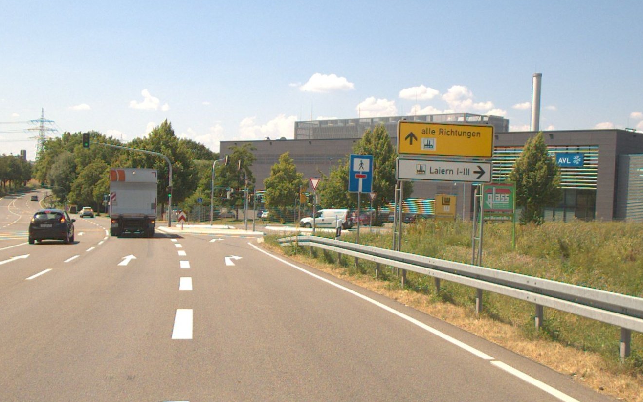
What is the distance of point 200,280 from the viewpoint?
17.4 m

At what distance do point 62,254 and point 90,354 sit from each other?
19.6 meters

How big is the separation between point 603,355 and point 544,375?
73 centimetres

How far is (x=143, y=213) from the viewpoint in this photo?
41.9m

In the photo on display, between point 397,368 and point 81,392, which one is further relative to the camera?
point 397,368

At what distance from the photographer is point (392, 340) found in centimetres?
959

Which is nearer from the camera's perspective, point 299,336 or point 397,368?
point 397,368

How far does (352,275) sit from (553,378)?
11.4 meters

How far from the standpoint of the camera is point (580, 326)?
36.3 ft

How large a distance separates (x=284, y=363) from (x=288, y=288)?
781cm

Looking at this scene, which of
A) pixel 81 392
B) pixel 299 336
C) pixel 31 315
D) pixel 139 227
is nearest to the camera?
pixel 81 392

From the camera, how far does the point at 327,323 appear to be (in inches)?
429

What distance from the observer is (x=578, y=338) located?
32.0ft

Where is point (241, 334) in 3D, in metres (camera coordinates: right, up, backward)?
(-1.01, -1.61, -9.89)

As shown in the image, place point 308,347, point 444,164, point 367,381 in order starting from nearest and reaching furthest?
point 367,381
point 308,347
point 444,164

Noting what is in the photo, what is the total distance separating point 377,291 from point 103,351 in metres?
7.75

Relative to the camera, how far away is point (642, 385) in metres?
7.09

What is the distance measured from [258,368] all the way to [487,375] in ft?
7.28

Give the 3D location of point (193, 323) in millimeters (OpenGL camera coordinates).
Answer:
(-1770, -1610, -10849)

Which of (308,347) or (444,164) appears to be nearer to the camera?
(308,347)

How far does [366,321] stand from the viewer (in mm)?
11219

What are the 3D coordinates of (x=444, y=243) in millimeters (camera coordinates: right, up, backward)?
(6241, -2082, -40571)

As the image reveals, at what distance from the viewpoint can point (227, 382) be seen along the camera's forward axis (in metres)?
7.16
